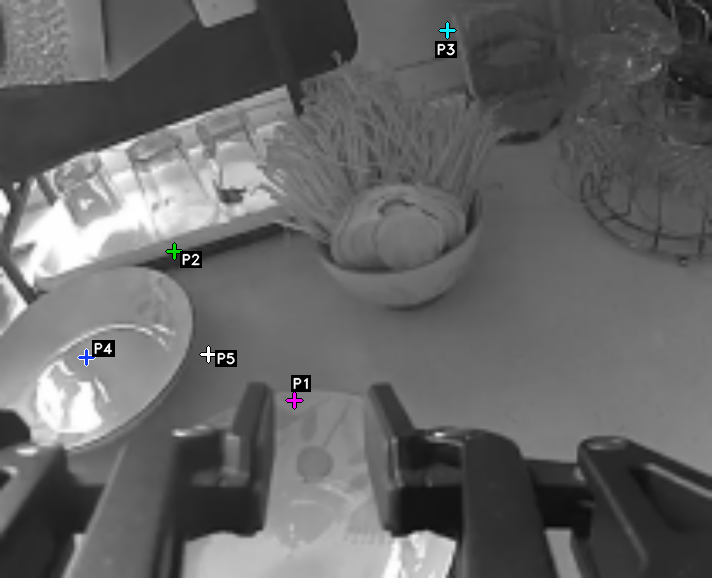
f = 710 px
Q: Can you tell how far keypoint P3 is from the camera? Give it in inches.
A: Roughly 25.6in.
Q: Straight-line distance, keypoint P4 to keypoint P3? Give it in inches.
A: Straight line: 17.5in.
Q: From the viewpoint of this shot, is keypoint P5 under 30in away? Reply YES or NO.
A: YES
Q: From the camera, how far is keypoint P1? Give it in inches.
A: Close to 16.5in.
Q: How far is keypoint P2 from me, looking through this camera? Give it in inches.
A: It's roughly 23.3in from the lens.
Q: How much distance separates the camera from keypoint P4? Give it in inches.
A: Around 21.2in.
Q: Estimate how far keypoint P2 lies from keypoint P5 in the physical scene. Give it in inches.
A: Estimated: 4.7in.
